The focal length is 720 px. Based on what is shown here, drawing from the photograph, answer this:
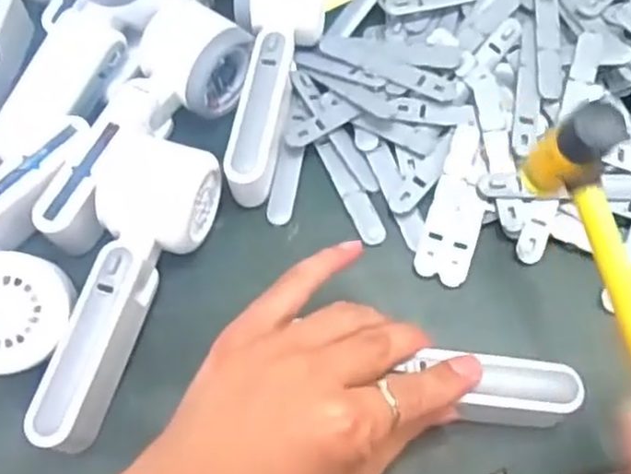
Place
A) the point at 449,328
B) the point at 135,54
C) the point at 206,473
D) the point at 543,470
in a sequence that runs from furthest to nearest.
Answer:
1. the point at 135,54
2. the point at 449,328
3. the point at 543,470
4. the point at 206,473

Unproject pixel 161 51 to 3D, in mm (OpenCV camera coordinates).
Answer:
(-93, -113, 433)

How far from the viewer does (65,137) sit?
416 mm

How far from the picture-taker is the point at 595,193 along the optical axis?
11.95 inches

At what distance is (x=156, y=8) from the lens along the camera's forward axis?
432 mm

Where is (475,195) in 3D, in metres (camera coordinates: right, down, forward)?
(0.093, -0.024, 0.414)

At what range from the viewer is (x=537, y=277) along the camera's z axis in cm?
40.2

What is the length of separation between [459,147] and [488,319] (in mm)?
103

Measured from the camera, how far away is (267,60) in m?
0.420

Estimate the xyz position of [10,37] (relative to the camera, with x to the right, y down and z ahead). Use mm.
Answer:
(-191, -125, 450)

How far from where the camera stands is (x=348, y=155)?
437mm

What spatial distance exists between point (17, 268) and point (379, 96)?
226mm

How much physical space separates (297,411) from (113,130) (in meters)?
0.211

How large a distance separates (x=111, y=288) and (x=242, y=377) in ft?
0.345

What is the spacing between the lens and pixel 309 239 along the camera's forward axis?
1.393ft

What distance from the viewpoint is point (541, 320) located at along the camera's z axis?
0.392 m

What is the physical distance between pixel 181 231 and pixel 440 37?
20.2cm

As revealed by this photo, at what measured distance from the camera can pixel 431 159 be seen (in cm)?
42.6

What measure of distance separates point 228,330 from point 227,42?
7.42 inches

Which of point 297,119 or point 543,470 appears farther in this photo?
point 297,119

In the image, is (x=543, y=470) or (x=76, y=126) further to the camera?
(x=76, y=126)

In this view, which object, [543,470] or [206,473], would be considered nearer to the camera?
[206,473]

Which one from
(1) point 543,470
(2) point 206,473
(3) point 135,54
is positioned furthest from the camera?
(3) point 135,54
